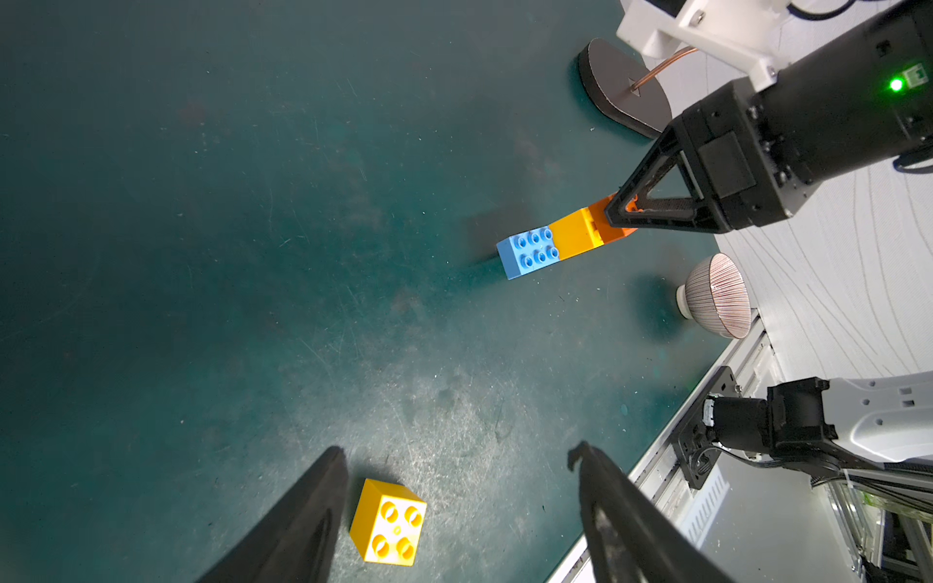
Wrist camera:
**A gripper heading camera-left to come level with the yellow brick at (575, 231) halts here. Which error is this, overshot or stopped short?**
Overshot.

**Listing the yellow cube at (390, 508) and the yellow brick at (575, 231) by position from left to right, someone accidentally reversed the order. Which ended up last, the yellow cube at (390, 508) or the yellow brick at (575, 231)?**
The yellow cube.

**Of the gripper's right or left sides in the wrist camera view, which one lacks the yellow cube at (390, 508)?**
Right.

